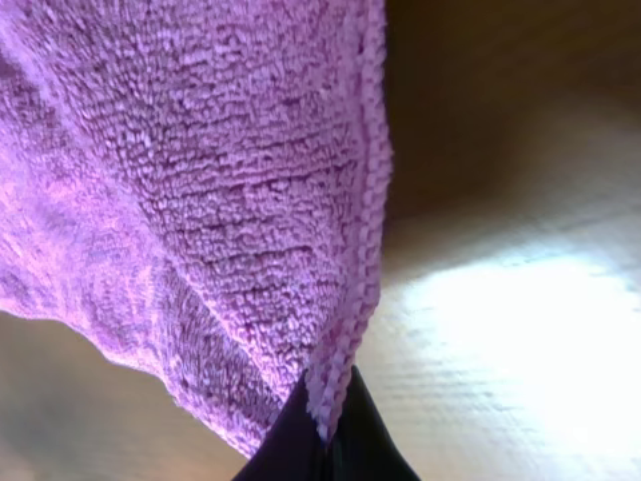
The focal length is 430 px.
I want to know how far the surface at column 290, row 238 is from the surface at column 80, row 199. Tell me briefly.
Close to 8.5 cm.

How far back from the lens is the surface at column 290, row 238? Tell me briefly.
Depth: 11.5 cm.

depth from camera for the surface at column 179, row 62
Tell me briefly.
Maybe 11.3 cm.

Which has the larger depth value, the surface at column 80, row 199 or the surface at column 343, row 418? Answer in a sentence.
It would be the surface at column 80, row 199.

